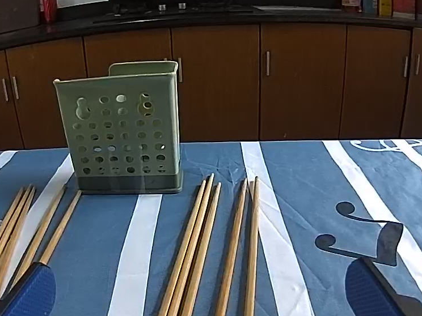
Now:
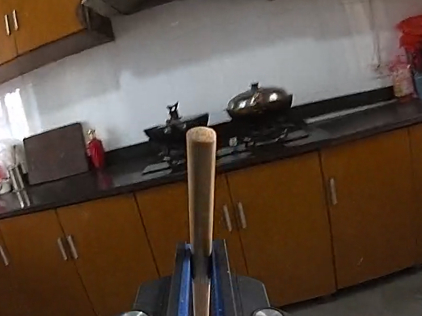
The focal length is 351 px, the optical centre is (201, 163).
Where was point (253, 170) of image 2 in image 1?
[196, 30]
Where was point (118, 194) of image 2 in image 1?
[67, 37]
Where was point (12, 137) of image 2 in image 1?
out of view
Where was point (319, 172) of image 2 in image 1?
[257, 43]
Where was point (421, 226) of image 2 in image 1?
[345, 118]
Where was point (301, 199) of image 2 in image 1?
[237, 64]
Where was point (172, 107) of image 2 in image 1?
out of view
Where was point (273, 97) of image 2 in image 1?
out of view
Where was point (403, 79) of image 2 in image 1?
out of view
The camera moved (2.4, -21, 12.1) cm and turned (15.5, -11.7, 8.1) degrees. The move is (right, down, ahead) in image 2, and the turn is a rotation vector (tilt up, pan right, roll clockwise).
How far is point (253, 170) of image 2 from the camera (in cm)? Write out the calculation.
Match in image 1: (196, 30)
Lens distortion: too large to triangulate
Depth ≈ 137.8 cm
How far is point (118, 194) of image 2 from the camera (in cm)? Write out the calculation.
Match in image 1: (67, 37)
Lens distortion: too large to triangulate
Depth ≈ 143.9 cm
